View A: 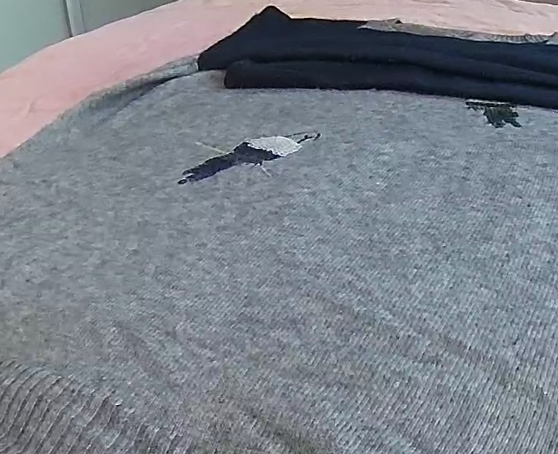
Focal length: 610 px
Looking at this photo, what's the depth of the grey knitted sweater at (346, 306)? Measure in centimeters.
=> Around 19.8 centimeters.
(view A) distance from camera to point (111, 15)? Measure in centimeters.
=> Around 124.3 centimeters.
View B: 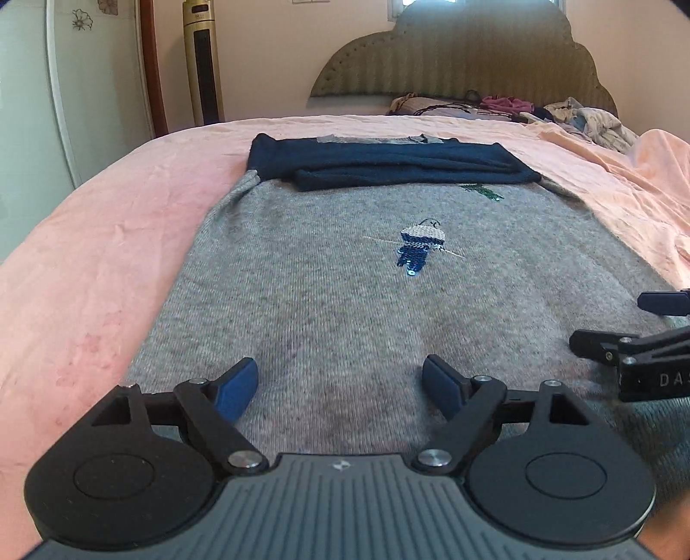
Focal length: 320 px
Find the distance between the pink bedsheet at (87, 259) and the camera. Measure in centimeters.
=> Around 23.7 centimeters.
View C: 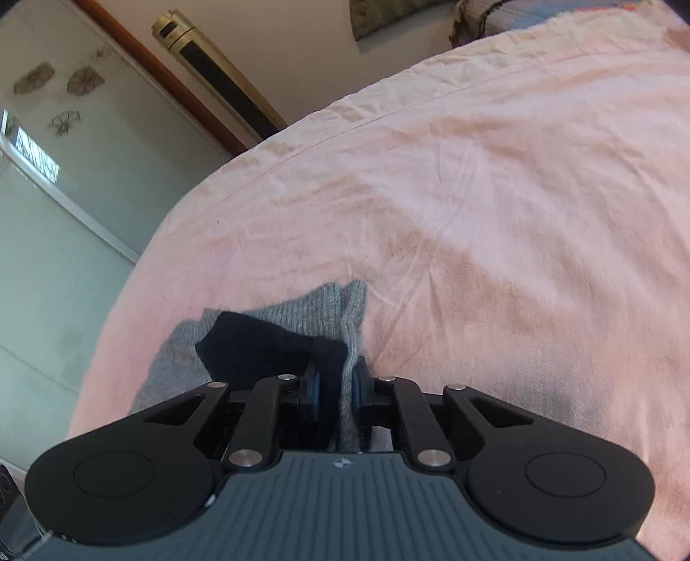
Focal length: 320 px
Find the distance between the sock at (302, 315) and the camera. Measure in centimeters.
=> Around 18.5 centimeters.
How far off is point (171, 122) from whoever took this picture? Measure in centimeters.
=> Around 111.2 centimeters.
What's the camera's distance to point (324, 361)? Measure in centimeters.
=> Around 13.8 centimeters.
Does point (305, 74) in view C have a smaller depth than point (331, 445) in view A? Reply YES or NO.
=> NO.
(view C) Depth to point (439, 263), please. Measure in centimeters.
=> Around 16.4 centimeters.
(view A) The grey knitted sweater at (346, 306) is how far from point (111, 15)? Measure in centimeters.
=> Around 122.3 centimeters.
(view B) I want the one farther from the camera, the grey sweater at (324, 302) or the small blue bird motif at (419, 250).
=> The small blue bird motif.
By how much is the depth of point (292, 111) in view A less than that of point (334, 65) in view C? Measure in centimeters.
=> 61.6 centimeters.
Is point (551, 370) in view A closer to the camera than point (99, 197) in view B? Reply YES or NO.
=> YES.
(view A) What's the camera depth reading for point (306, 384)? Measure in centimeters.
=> Around 16.9 centimeters.
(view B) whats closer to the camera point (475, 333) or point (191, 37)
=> Point (475, 333).
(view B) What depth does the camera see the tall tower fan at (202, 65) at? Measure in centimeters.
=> Around 97.2 centimeters.
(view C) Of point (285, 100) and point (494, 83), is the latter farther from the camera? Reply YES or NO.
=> NO.
